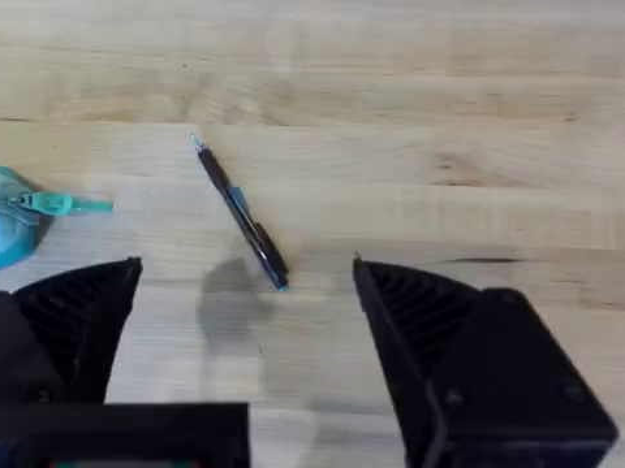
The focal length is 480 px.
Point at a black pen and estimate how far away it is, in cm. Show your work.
Location: (255, 234)
Opposite edges: (196, 136), (287, 286)
Size in pixels = √((287 - 196)² + (286 - 136)²) = 175 px
Actual size ≈ 14.5 cm
Depth = focal length × actual size / size in pixels = 480 × 14.5 / 175 = 39.8 cm
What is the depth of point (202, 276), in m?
0.384
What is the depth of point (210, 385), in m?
0.376
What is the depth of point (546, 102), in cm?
38.0
